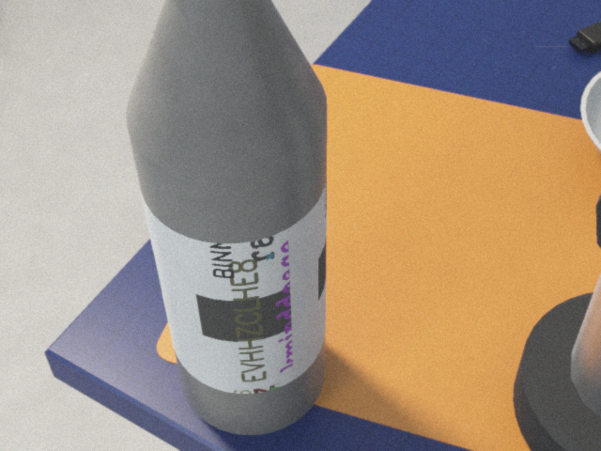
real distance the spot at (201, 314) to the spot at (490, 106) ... 12 inches
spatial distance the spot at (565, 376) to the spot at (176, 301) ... 7 inches
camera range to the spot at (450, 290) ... 21 inches
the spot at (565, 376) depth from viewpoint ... 18 inches
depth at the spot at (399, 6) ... 28 inches
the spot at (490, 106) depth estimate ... 25 inches
